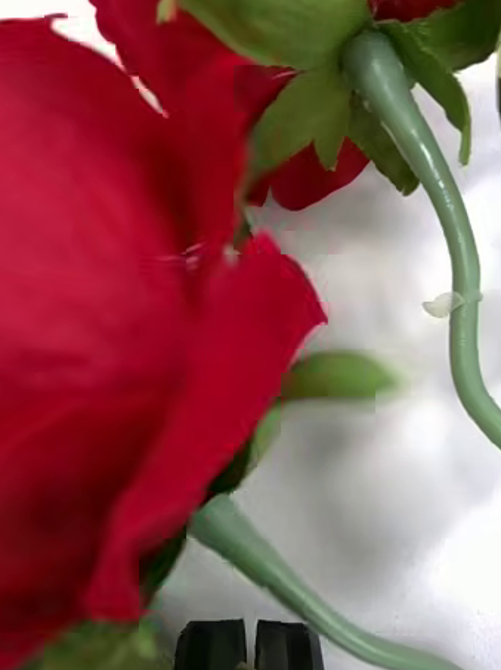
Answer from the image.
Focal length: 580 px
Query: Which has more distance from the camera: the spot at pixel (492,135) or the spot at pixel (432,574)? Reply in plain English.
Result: The spot at pixel (492,135) is the more distant one.
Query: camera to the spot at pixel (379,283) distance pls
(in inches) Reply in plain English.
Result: The depth is 5.2 inches.
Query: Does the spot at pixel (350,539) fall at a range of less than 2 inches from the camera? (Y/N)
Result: N
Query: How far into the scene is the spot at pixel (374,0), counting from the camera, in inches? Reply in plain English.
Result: About 3.7 inches from the camera.
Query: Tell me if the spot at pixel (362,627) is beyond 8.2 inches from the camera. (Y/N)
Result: N
